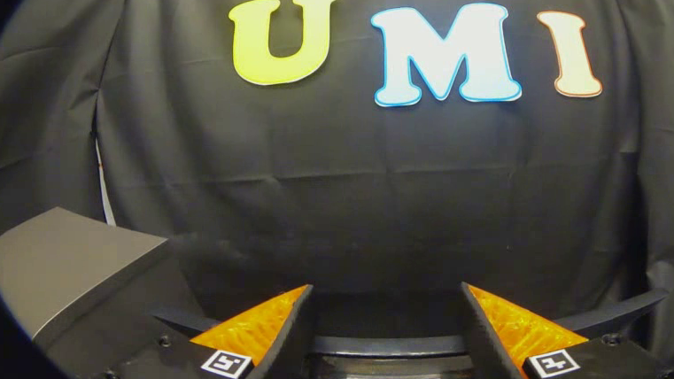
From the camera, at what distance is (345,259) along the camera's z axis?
0.753 metres

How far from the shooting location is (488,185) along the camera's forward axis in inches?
24.30

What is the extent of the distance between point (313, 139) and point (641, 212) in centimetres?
91.5

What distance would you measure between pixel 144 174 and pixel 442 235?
857mm

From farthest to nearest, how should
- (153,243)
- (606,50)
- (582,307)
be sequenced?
(582,307)
(606,50)
(153,243)

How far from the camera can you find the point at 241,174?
29.50 inches

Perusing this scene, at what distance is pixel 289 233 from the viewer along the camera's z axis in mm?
768

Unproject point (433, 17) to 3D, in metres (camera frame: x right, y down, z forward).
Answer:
(0.212, -0.483, 0.558)

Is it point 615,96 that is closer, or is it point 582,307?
point 615,96

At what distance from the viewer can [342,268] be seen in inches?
29.99

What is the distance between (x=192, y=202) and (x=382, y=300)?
24.54 inches

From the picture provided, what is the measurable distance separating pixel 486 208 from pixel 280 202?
1.712ft

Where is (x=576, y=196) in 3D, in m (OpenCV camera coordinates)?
(0.613, 0.027, 0.566)

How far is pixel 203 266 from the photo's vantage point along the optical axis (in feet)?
2.659

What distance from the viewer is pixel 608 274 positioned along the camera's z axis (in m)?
0.582

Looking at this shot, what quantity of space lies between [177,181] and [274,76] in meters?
0.428

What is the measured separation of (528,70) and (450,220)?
0.474 m

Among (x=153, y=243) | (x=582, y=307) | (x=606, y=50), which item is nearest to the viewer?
(x=153, y=243)

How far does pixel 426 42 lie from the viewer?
22.68 inches

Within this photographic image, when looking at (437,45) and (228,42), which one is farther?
(228,42)

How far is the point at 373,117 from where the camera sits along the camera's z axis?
0.652 m

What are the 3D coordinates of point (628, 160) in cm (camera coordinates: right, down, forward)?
(78.1, -8.4, 48.5)
